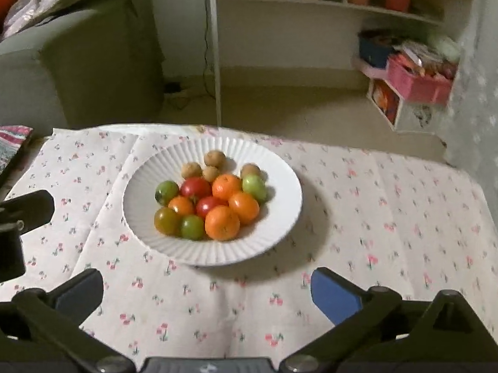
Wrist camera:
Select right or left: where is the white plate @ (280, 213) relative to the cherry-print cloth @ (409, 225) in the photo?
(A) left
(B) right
A
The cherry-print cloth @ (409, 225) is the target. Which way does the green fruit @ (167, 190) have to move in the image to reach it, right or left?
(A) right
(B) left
A
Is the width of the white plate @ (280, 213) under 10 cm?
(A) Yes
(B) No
B
